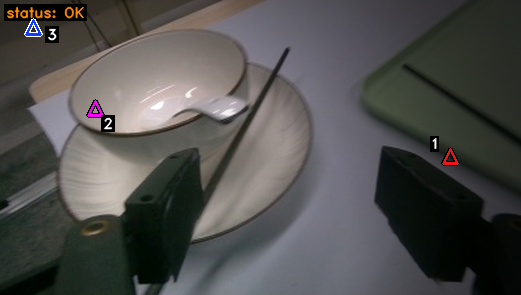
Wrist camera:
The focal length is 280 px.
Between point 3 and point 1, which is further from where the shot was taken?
point 3
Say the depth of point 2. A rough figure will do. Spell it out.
nineteen centimetres
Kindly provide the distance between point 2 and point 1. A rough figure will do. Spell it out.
twenty-six centimetres
